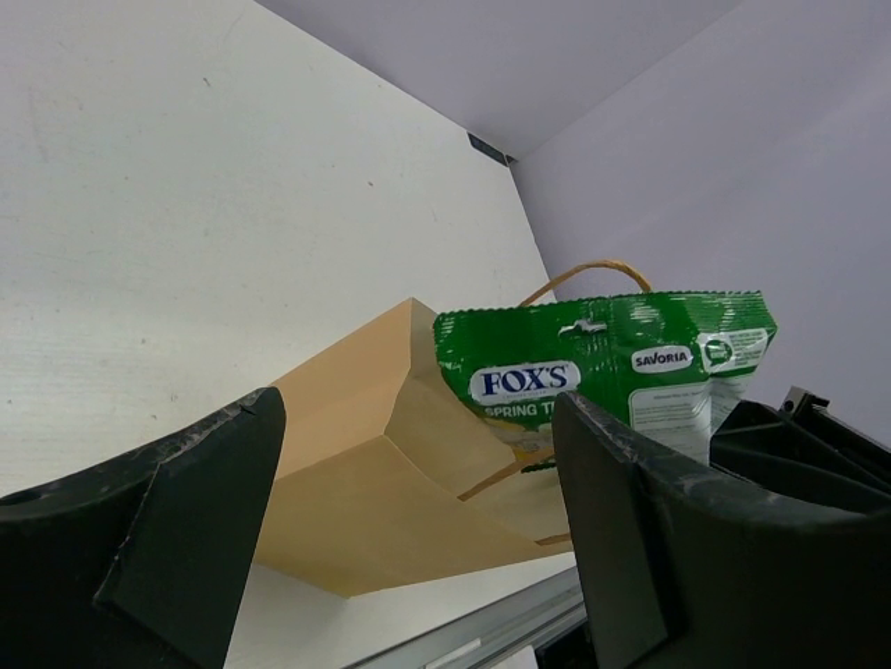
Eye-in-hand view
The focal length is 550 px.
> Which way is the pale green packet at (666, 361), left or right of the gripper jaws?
right
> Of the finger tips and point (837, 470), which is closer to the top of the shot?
the finger tips
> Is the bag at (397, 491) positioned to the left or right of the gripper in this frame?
left
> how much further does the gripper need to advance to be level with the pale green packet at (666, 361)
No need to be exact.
5 centimetres
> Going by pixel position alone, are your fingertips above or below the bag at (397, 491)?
above
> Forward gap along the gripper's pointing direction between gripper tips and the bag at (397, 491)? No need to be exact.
2 centimetres
